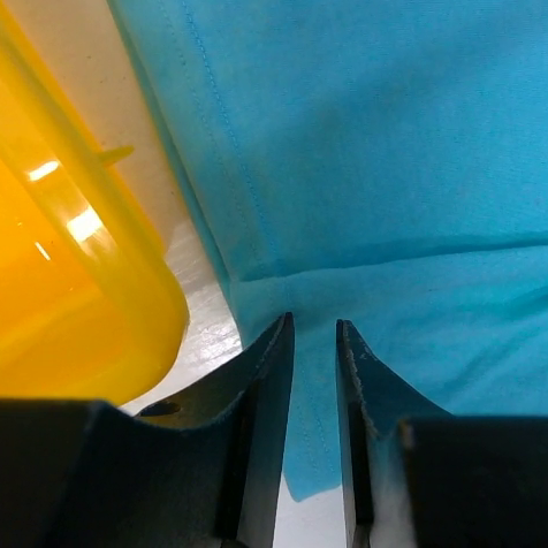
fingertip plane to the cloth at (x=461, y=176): 46 millimeters
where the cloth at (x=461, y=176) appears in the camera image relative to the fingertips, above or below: Above
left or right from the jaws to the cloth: Right
